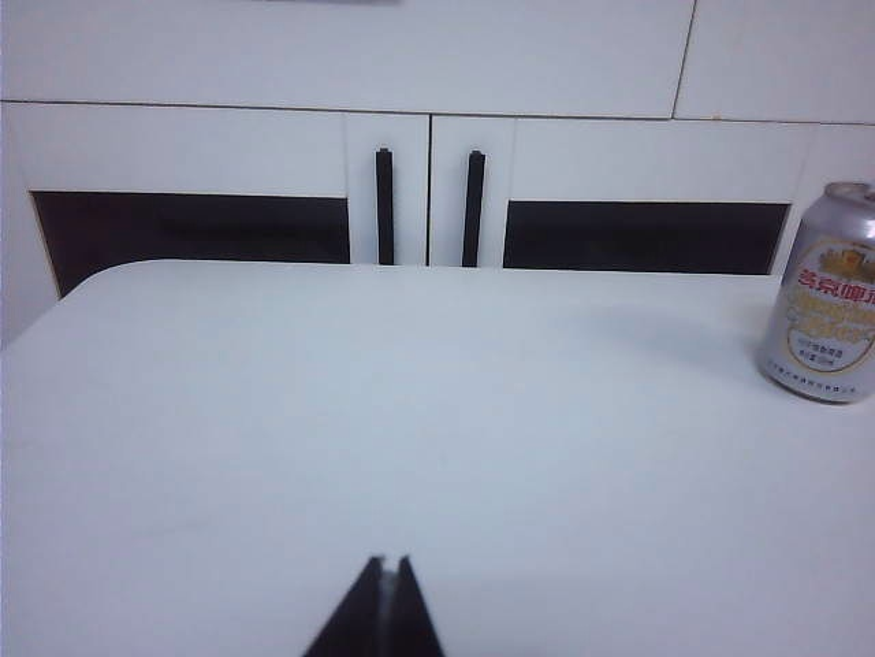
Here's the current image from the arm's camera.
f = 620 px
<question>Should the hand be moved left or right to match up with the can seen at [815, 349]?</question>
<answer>Right</answer>
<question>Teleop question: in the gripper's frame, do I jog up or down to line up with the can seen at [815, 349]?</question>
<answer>Down</answer>
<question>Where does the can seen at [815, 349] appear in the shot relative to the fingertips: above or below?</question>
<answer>Above</answer>
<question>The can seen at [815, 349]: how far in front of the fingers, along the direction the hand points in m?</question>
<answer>Approx. 0.241 m</answer>
